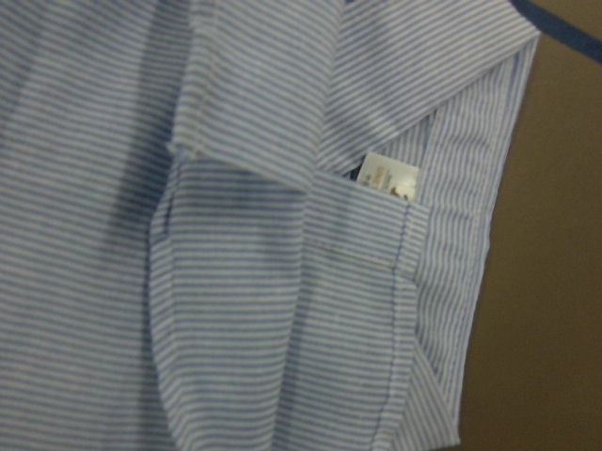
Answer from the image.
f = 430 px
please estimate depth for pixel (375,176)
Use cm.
I'd estimate 15.8 centimeters.
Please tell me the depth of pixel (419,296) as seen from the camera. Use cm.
Maybe 16.3 centimeters.
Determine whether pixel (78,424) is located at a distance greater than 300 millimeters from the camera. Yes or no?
no
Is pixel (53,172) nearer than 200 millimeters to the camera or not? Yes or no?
yes
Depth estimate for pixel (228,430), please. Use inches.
That's 5.2 inches.
